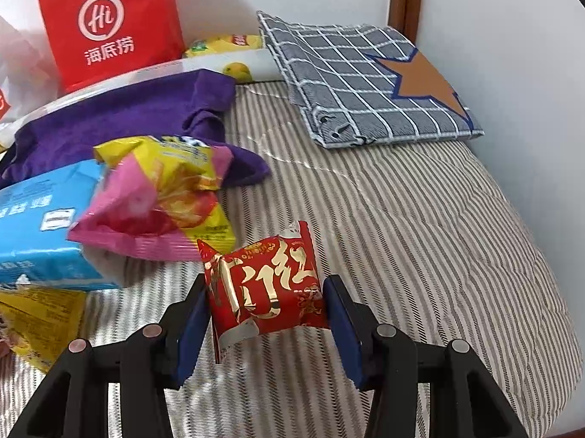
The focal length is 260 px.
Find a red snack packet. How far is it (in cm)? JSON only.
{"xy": [264, 287], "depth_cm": 10.3}
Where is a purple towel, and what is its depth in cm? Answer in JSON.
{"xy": [84, 125], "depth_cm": 30.4}
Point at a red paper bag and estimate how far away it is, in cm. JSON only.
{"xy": [91, 42], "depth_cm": 28.7}
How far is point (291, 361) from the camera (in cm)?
12.8
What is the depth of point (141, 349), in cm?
6.6
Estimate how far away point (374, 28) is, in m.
0.360
